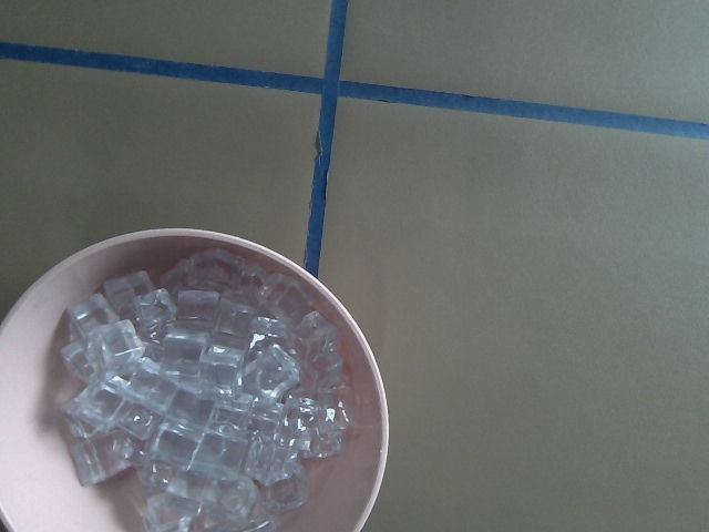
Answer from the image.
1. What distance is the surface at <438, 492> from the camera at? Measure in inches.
The depth is 14.2in.
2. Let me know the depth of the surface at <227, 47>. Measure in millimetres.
That's 331mm.
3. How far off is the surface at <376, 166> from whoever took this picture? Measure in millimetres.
Maybe 340mm.
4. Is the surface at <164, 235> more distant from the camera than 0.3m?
No
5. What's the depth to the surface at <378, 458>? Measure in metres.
Roughly 0.256m from the viewpoint.
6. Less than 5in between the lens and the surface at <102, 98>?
No
